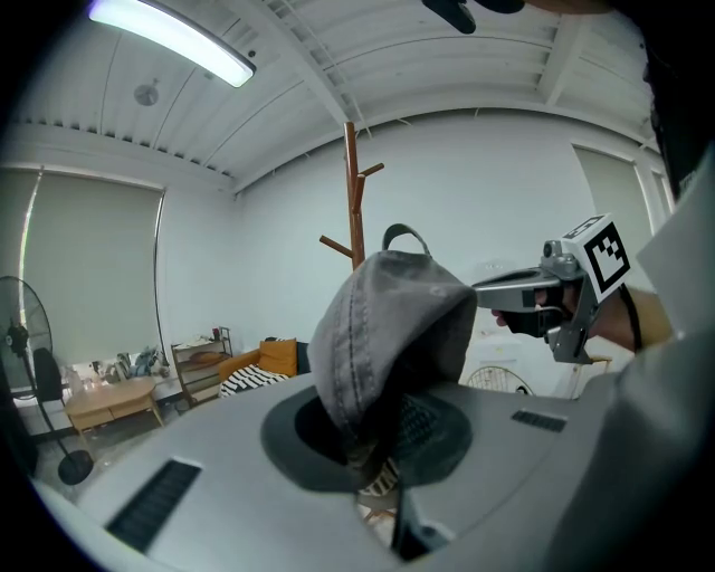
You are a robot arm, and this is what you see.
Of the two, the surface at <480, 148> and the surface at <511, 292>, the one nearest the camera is the surface at <511, 292>.
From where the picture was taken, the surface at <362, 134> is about 1.36 m away.
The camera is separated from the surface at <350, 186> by 0.39 m.
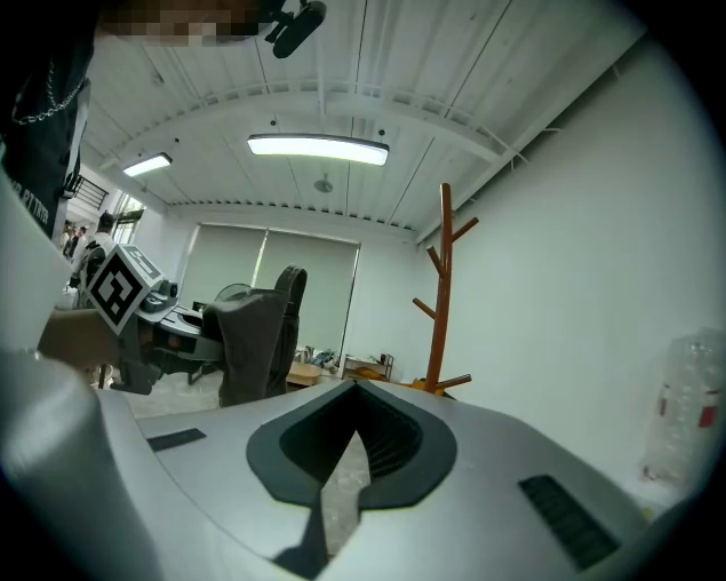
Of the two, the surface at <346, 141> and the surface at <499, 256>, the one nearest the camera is the surface at <346, 141>.
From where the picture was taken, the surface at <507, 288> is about 1.11 m away.
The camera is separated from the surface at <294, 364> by 2.24 m.
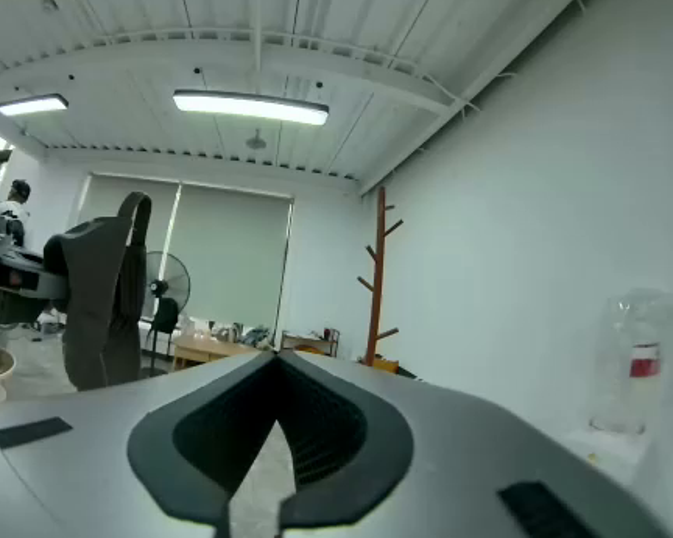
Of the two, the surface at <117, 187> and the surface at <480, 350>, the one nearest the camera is the surface at <480, 350>.
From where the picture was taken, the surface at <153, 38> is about 0.85 m away.
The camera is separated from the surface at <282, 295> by 3.03 m.
